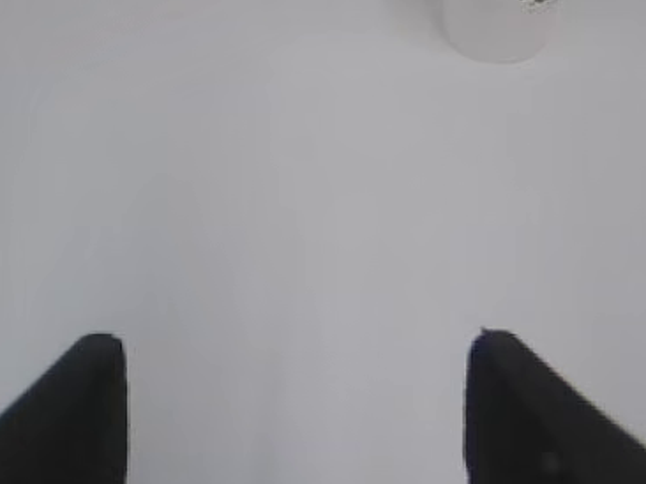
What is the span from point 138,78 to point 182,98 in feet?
0.097

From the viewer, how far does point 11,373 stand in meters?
0.375

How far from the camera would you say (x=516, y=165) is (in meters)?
0.435

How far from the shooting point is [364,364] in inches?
14.83

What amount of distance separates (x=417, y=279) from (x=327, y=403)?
0.072 m

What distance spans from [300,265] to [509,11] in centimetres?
16.7

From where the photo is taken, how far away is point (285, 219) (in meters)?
0.416

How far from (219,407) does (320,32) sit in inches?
8.89

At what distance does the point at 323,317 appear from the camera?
0.388m

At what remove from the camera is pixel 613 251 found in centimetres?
40.6

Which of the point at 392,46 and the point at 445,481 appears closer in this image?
the point at 445,481

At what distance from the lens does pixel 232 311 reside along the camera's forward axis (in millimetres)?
390

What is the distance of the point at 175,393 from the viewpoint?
1.213 feet

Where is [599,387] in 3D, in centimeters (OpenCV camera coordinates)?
(11.3, 5.9, 37.1)

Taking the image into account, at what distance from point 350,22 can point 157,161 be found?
0.466 ft

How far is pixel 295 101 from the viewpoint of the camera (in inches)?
18.04

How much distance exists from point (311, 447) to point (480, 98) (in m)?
0.208

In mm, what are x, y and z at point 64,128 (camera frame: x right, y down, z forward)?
(-136, -60, 448)

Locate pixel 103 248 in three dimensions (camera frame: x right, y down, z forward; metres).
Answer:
(-0.104, 0.003, 0.408)
